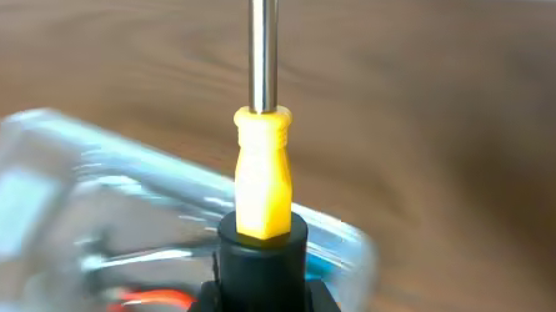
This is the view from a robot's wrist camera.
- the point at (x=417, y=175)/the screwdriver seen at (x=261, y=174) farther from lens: the point at (x=417, y=175)
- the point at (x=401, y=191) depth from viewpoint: 14.1 inches
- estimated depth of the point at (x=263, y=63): 2.9 inches
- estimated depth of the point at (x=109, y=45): 19.2 inches
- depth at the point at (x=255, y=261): 2.9 inches
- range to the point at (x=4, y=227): 16.2 inches
